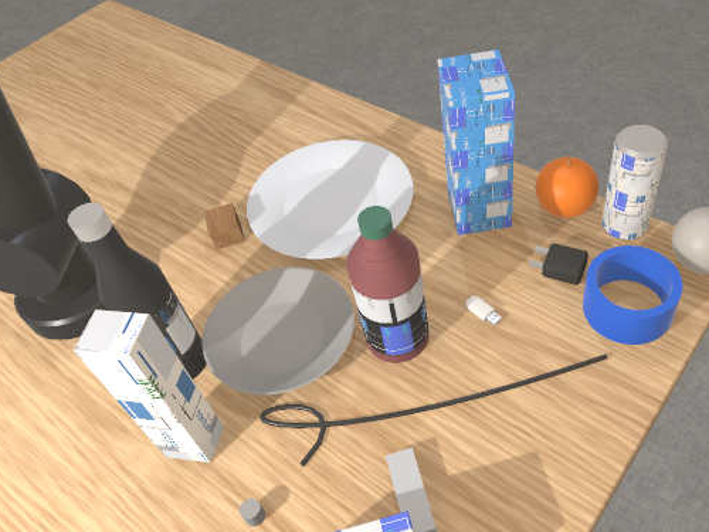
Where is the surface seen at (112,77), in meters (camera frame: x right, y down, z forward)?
(-0.397, -0.312, 1.169)

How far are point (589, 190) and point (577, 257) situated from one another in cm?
8.3

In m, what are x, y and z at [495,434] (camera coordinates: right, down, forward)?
(0.137, 0.163, 0.656)

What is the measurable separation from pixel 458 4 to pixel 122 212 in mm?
1902

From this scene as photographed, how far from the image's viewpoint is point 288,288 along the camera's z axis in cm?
80.1

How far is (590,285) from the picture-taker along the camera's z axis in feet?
2.264

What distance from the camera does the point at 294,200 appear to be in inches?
35.64

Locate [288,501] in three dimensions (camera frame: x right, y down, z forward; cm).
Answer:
(-6.0, 21.9, 65.0)

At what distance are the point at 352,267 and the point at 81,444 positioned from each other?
340 mm

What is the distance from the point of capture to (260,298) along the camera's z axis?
80.0 centimetres

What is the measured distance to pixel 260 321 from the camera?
78.7 centimetres

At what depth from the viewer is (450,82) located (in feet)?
2.278

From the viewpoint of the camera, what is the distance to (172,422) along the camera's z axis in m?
0.627

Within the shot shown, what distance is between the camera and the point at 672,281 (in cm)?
67.7

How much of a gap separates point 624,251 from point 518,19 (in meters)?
1.888

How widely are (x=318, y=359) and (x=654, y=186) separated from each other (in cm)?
40.6

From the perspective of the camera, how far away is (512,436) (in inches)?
25.67
